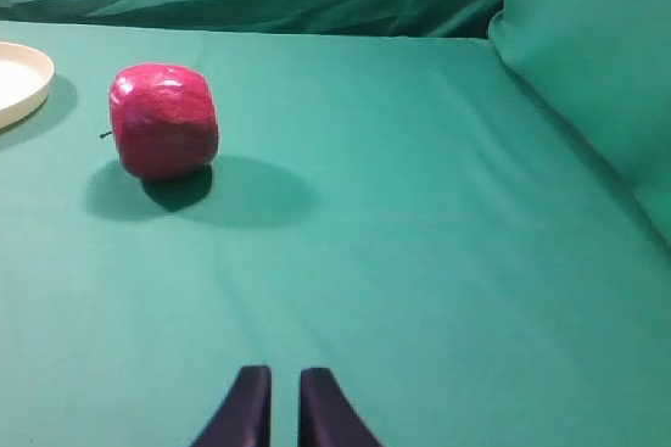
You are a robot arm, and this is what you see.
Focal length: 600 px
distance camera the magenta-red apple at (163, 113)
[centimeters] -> About 38.2 cm
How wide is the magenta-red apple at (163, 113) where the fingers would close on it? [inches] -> About 2.7 in
